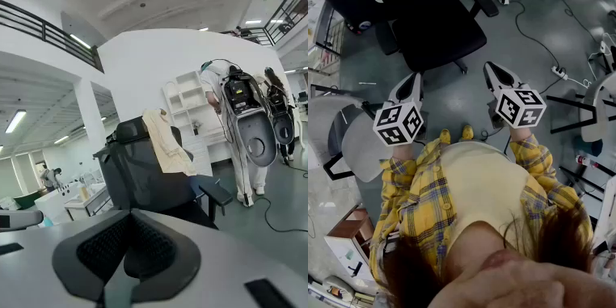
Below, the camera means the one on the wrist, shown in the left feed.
additional distance point (96, 173) beyond the garment at pixel (165, 142) (meters)	4.27
the chair at pixel (135, 172) z distance from camera (meters)	0.84
point (44, 81) z-depth (meters)	1.44
farther-by point (195, 58) vs point (157, 190) (meters)	1.23
point (129, 44) observed depth (meters)	2.21
point (225, 186) depth (meters)	1.72
